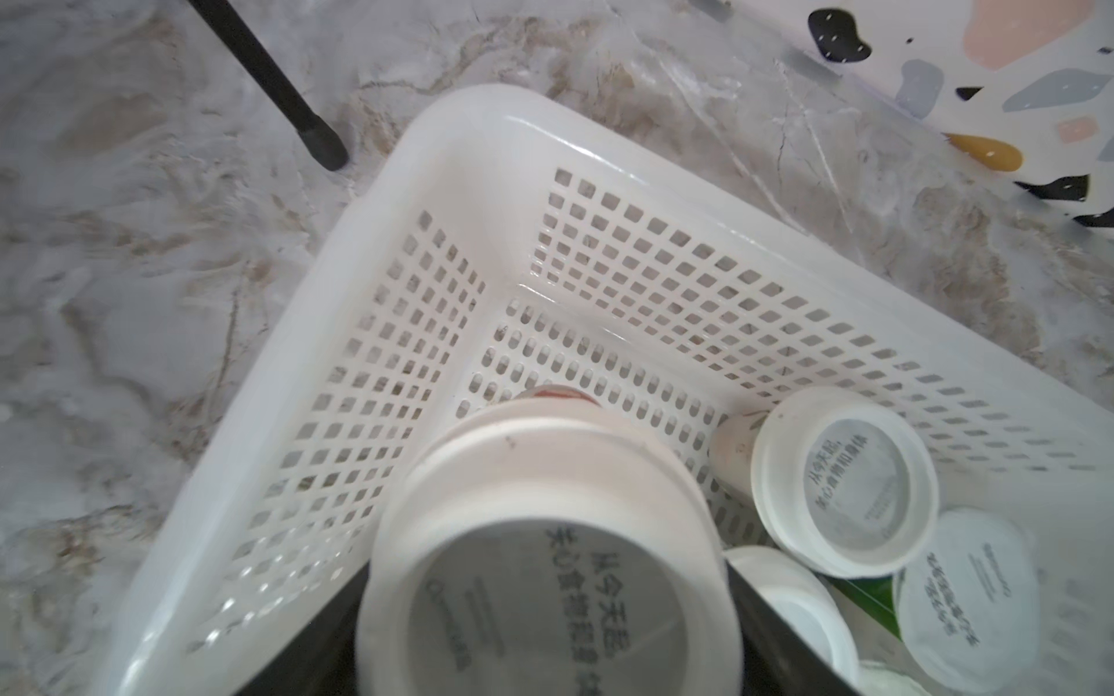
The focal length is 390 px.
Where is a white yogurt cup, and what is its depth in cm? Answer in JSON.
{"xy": [837, 472], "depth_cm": 16.9}
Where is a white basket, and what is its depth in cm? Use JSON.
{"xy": [531, 254], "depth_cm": 21.0}
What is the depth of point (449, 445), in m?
0.072
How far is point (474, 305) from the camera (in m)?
0.219
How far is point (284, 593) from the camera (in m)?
0.160
